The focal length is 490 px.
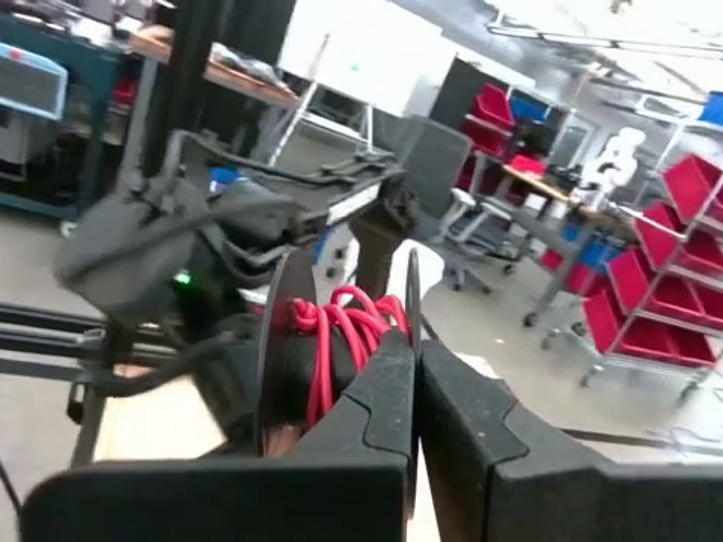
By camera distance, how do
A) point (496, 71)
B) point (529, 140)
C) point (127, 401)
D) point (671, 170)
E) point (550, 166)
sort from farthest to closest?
point (496, 71)
point (529, 140)
point (550, 166)
point (671, 170)
point (127, 401)

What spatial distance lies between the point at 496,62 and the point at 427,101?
985 mm

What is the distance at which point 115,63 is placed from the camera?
6.718 feet

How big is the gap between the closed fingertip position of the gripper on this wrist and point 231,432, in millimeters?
199

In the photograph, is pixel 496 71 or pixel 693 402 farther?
pixel 496 71

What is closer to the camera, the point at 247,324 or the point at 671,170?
the point at 247,324

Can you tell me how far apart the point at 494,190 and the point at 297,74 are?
2.22 meters

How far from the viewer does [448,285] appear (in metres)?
3.92

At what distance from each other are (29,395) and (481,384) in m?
1.78

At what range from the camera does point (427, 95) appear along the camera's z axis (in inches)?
202.79

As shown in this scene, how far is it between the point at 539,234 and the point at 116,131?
3009 mm

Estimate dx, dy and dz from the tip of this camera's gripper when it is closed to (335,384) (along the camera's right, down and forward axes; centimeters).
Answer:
(-1.8, 0.8, 0.6)

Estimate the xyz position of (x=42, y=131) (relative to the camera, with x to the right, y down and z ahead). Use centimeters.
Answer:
(-151.6, -66.3, 232.2)

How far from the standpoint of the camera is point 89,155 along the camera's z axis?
2208 mm

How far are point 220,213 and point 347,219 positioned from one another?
144 millimetres

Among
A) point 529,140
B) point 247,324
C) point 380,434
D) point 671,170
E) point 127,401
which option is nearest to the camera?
point 380,434

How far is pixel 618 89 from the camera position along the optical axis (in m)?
5.11

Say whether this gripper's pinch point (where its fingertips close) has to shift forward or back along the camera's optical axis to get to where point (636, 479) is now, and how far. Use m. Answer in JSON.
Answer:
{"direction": "back", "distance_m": 0.075}

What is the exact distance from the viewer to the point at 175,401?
65.7 cm

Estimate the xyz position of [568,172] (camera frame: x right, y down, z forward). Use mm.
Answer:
(1740, -829, 4057)

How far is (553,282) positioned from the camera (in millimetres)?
3697

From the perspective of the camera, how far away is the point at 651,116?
4755mm

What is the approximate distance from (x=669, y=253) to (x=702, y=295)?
0.74m

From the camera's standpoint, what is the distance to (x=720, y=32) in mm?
4081

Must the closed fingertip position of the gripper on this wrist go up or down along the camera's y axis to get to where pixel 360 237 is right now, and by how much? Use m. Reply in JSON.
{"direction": "up", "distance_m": 0.060}

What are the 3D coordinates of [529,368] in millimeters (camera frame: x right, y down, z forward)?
(1083, 626, 3116)

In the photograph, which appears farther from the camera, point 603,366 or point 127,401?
point 603,366
